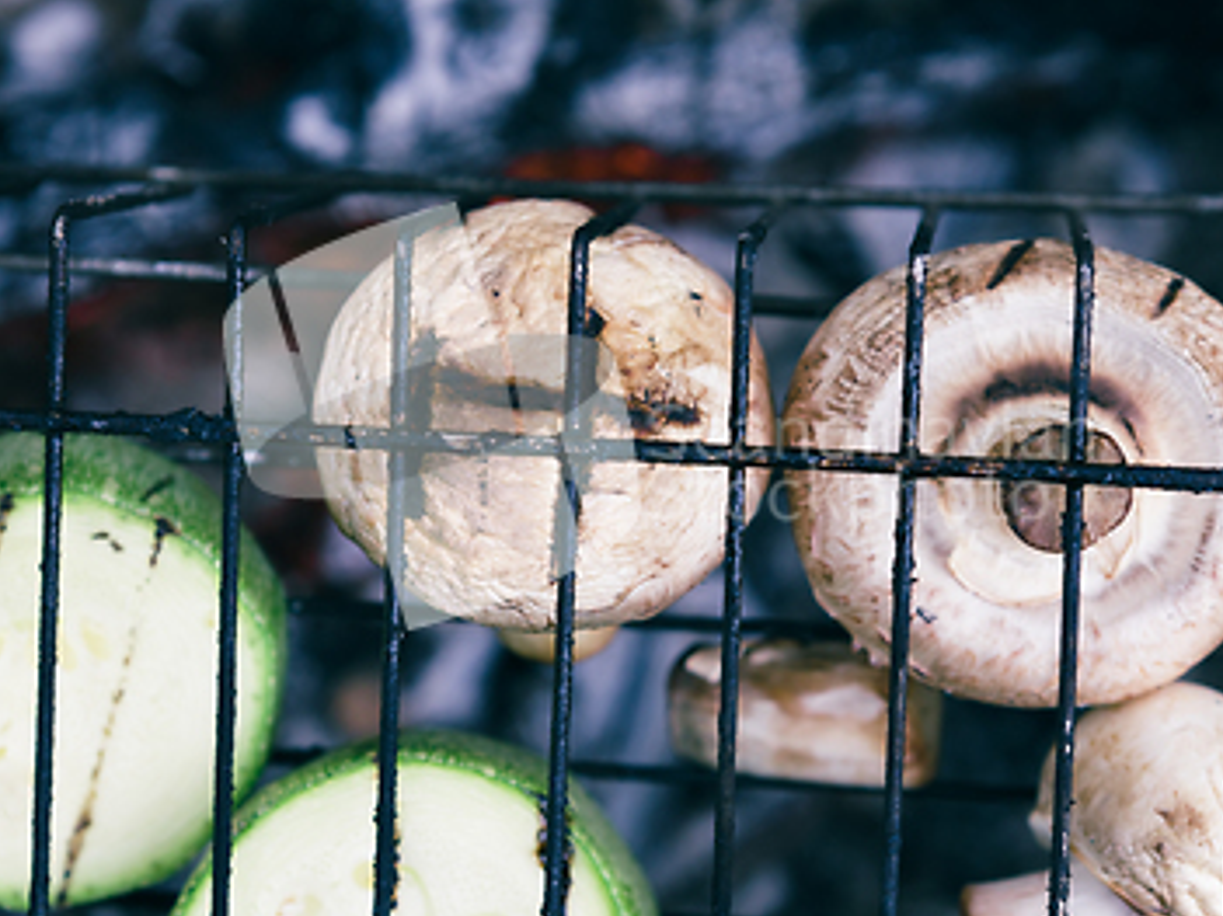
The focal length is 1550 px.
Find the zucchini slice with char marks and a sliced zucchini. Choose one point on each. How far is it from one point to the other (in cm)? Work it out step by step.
Zucchini slice with char marks: at (95, 670), depth ≈ 16.8 cm
Sliced zucchini: at (433, 886), depth ≈ 16.4 cm
Difference in the image plane ≈ 4.3 cm
Depth difference = 16.8 − 16.4 = 0.4 cm
Straight-line distance = √(difference in the image plane² + depth difference²) = √(4.3² + 0.4²) = 4.3 cm
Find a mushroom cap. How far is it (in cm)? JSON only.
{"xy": [1026, 419], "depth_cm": 16.0}
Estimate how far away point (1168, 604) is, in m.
0.162
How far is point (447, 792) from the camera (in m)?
0.168
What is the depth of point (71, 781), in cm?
16.8
